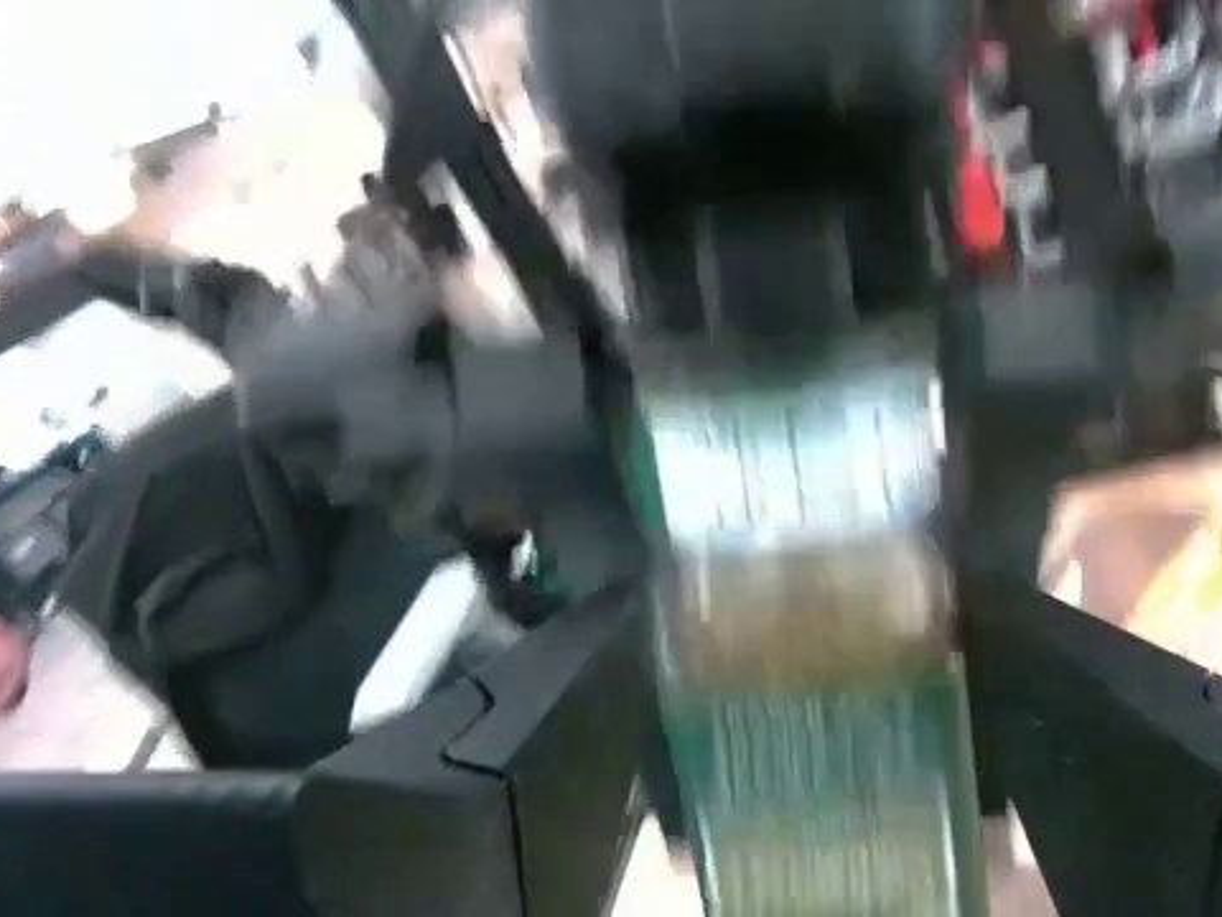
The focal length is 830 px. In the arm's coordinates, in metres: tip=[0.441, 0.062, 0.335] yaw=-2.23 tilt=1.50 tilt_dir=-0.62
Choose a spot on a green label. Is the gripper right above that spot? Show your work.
Green label: pixel (795, 635)
Going straight down, the gripper lands at: (804, 604)
Error right in the picture ≈ -0.001 m
Error up in the picture ≈ -0.011 m
Picture right, in the arm's axes = (cos(yaw), sin(yaw)) = (cos(-2.23), sin(-2.23)) = (-0.612, -0.790)
Picture up, in the arm's axes = (-sin(yaw), cos(yaw)) = (0.790, -0.612)
Move = error right * picture right + error up * picture up = -0.001 * (-0.612, -0.790) + (-0.011) * (0.790, -0.612) = (-0.008, 0.008) m
New position = tip + move = (0.441, 0.062) + (-0.008, 0.008) = (0.433, 0.070) m
Distance to move = sqrt((-0.008)^2 + 0.008^2) = 0.011 m
Lined up (within 0.02 m)? 0.011 < 0.02, so yes
